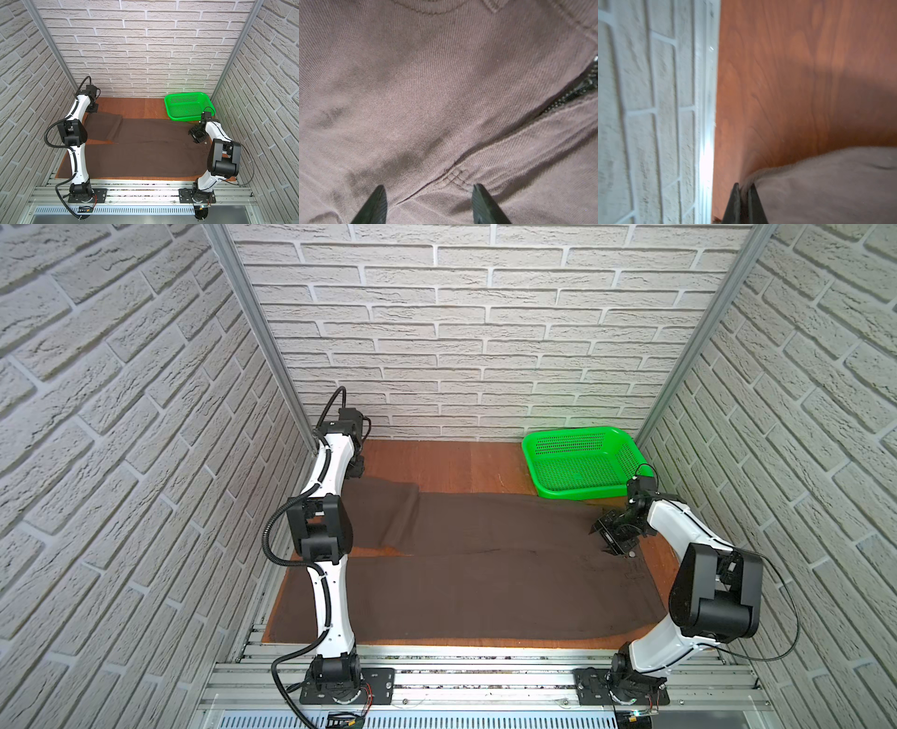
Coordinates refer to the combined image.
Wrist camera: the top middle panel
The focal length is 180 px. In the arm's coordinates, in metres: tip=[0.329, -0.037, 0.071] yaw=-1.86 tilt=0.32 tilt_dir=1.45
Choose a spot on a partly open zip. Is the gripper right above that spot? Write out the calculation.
Partly open zip: pixel (591, 82)
Where the gripper would land: (451, 124)
Offset right in the picture ≈ 0.077 m
Offset up in the picture ≈ 0.048 m
Picture right, in the arm's axes = (cos(yaw), sin(yaw)) = (cos(-1.86), sin(-1.86)) = (-0.285, -0.958)
Picture up, in the arm's axes = (-sin(yaw), cos(yaw)) = (0.958, -0.285)
Move = offset right × picture right + offset up × picture up = 0.077 × (-0.285, -0.958) + 0.048 × (0.958, -0.285) = (0.024, -0.087) m
Goal = tip + move = (0.329, -0.037) + (0.024, -0.087) = (0.353, -0.124) m
Distance to move = √(0.024² + (-0.087)²) = 0.090 m
Lined up (within 0.02 m)? 0.090 ≥ 0.02, so no
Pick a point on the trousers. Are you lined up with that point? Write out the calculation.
Trousers: pixel (406, 77)
Where the gripper would land: (451, 124)
Offset right in the picture ≈ -0.037 m
Offset up in the picture ≈ 0.034 m
Picture right, in the arm's axes = (cos(yaw), sin(yaw)) = (cos(-1.86), sin(-1.86)) = (-0.285, -0.958)
Picture up, in the arm's axes = (-sin(yaw), cos(yaw)) = (0.958, -0.285)
Move = offset right × picture right + offset up × picture up = -0.037 × (-0.285, -0.958) + 0.034 × (0.958, -0.285) = (0.043, 0.026) m
Goal = tip + move = (0.329, -0.037) + (0.043, 0.026) = (0.372, -0.011) m
Distance to move = √(0.043² + 0.026²) = 0.050 m
Lined up (within 0.02 m)? 0.050 ≥ 0.02, so no
